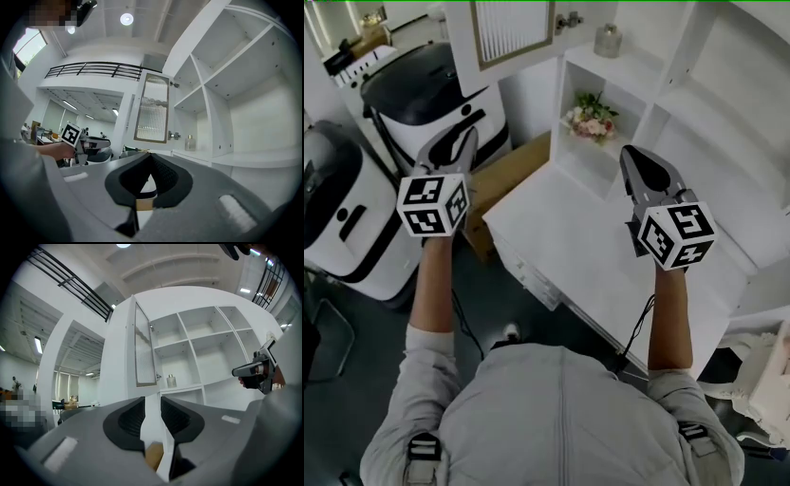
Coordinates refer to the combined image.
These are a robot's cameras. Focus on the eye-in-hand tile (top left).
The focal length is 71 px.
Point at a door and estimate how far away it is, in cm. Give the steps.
Location: (152, 108)
Opposite edges: (132, 108), (173, 113)
Size in the image = √((173 - 132)² + (113 - 108)²) = 41 px
Actual size ≈ 29.5 cm
Depth = focal length × actual size / size in the image = 71 × 29.5 / 41 = 51.1 cm
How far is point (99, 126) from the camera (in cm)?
469.9
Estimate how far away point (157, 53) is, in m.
2.40
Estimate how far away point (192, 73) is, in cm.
50.2
